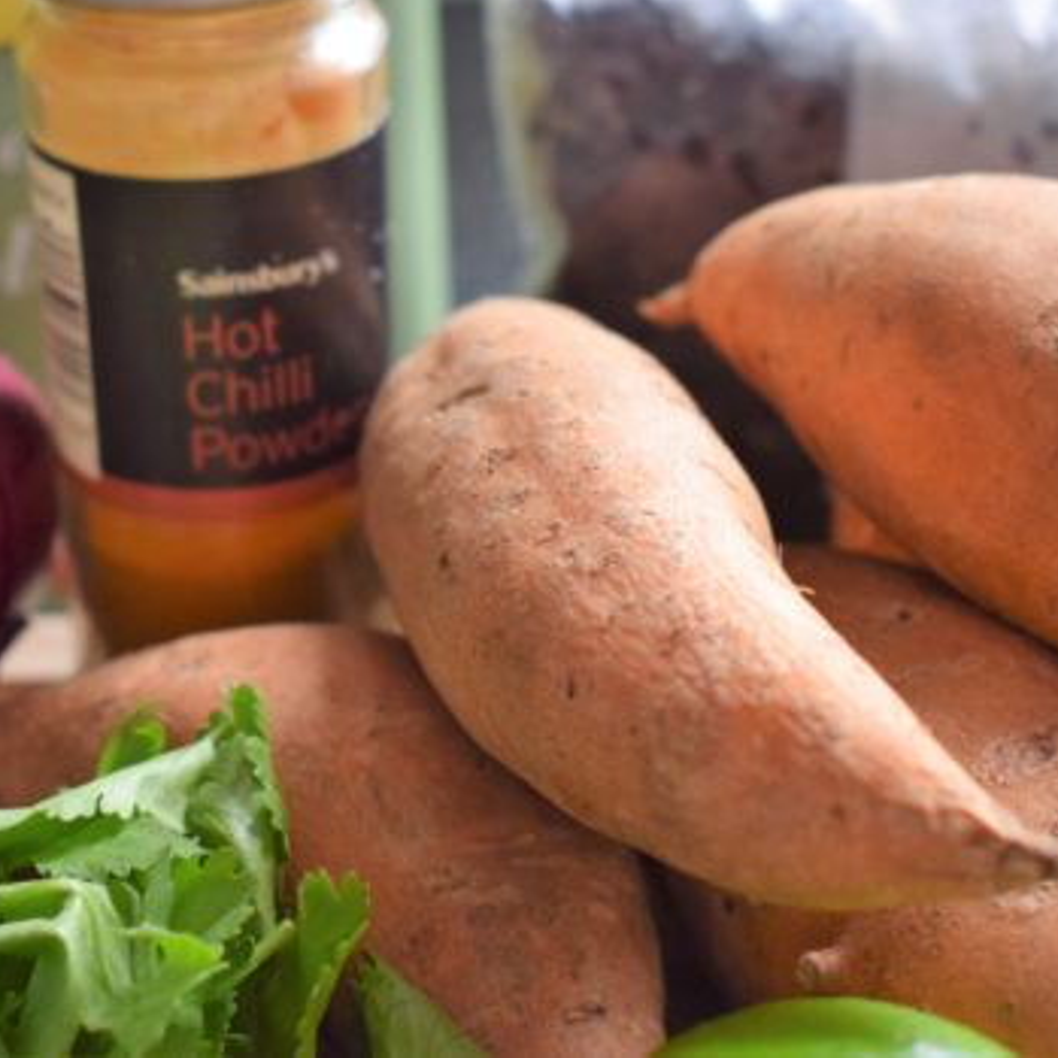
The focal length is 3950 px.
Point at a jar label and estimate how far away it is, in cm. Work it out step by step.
Pixel: (213, 319)
Edges: (46, 347), (383, 289)
Apparent size = sqrt((383 - 46)^2 + (347 - 289)^2) = 342 px
True size ≈ 4.2 cm
Distance from the camera = focal length * true size / apparent size = 3950 * 4.2 / 342 = 48.5 cm
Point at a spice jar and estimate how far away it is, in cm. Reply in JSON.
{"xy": [201, 171], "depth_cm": 47.8}
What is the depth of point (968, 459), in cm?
45.2
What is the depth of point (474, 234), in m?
0.712
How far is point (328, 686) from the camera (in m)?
0.466
